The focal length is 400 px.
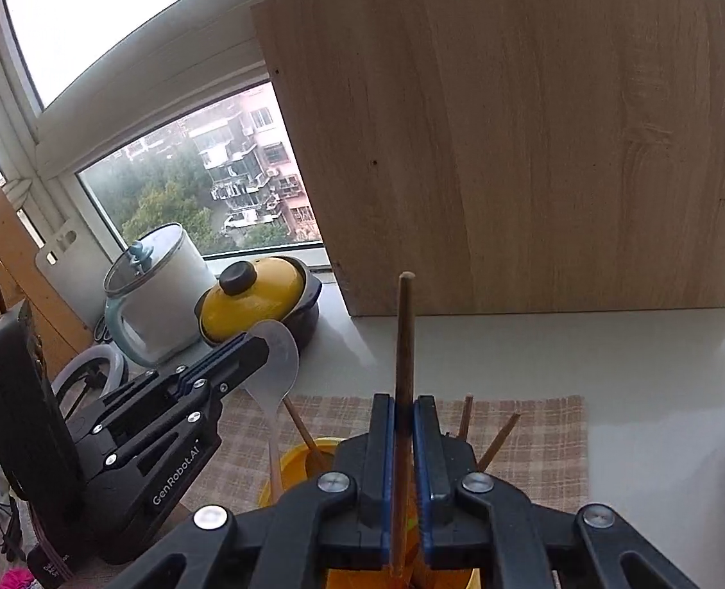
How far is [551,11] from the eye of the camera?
0.812 feet

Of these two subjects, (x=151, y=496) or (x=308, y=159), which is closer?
(x=151, y=496)

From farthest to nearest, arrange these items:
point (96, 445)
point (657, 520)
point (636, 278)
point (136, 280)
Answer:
point (136, 280) → point (636, 278) → point (657, 520) → point (96, 445)

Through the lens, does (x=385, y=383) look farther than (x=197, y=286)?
No

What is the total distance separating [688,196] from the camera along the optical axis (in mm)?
296

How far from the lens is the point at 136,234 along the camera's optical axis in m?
0.774

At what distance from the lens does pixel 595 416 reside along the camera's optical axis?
33.1 centimetres

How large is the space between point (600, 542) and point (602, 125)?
0.365 m

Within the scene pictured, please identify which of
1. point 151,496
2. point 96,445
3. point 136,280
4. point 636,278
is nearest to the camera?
point 151,496

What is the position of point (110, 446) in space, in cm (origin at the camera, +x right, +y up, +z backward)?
(-12.7, -7.4, -15.6)

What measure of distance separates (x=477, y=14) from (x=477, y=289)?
307 millimetres

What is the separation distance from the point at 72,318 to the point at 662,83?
1038 millimetres

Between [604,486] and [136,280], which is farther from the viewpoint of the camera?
[136,280]

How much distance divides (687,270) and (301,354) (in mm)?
503

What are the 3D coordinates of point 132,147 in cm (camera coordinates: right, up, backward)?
(-43.1, 27.0, -60.5)

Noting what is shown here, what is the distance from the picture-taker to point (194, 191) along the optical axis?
2.137 feet

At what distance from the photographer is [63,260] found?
0.671 metres

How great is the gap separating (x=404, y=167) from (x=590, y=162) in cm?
18.9

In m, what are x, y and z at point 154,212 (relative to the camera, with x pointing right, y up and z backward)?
(-0.425, 0.167, -0.712)

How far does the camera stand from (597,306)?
0.416m

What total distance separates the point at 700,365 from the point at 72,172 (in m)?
1.099

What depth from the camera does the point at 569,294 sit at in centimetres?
41.9

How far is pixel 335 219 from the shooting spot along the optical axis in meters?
0.455
